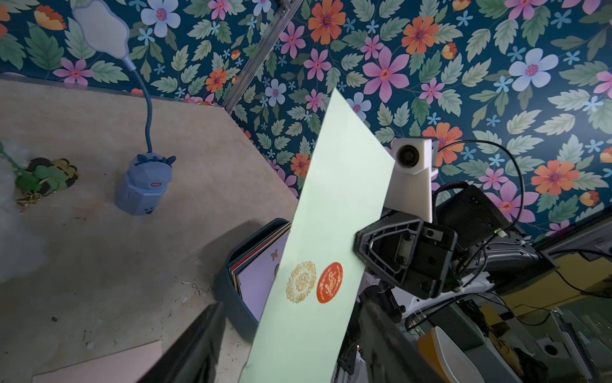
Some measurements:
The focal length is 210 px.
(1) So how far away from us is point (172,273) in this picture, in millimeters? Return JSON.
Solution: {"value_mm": 344}
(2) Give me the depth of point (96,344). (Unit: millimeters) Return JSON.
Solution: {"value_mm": 243}
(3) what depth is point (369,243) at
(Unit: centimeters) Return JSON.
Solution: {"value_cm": 16.4}
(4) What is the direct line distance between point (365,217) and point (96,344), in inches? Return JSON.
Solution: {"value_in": 12.8}
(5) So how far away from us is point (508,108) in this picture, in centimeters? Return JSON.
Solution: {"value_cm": 56.0}
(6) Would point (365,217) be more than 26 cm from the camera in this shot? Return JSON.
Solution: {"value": false}
